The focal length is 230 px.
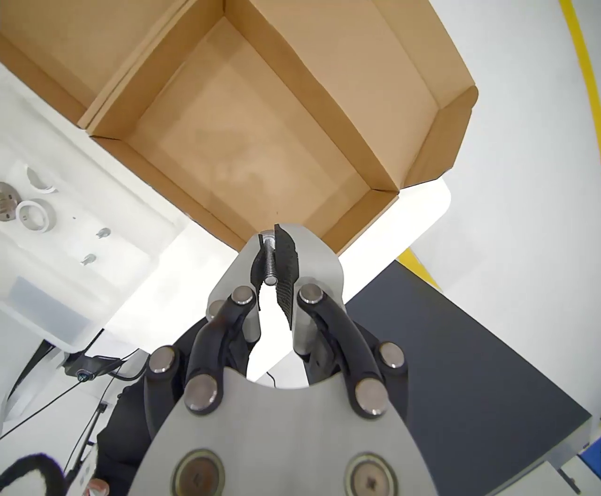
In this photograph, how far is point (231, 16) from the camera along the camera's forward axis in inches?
9.86

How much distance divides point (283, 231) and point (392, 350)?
2.89 inches

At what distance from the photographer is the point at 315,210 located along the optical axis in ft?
1.186

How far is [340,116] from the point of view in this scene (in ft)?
0.879

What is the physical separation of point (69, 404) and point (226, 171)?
196.7cm

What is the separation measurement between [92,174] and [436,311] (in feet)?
3.551

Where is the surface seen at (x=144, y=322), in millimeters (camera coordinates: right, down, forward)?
(-253, 142, 393)

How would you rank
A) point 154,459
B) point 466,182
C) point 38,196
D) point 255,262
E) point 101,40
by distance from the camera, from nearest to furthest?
1. point 154,459
2. point 255,262
3. point 101,40
4. point 38,196
5. point 466,182

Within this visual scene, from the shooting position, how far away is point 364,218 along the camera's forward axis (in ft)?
1.063

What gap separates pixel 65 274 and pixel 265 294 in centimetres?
31.8

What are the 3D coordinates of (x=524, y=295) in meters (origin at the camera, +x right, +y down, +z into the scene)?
(1.828, 0.409, 1.587)

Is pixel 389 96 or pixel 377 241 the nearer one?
pixel 389 96

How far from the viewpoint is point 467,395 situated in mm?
622

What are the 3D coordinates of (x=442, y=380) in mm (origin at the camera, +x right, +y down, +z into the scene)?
(498, 446, 689)

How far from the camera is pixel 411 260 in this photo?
1294 millimetres

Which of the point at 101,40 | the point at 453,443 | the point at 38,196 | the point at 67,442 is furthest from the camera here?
the point at 67,442

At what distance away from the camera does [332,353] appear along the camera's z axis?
0.241 ft

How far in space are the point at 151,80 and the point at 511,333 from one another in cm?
271.4

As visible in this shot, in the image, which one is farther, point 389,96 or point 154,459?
point 389,96

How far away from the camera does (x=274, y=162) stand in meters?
0.330

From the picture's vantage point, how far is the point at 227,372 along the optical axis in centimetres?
6.3

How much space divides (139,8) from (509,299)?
2410 mm

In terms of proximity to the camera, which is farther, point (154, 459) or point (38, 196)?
point (38, 196)
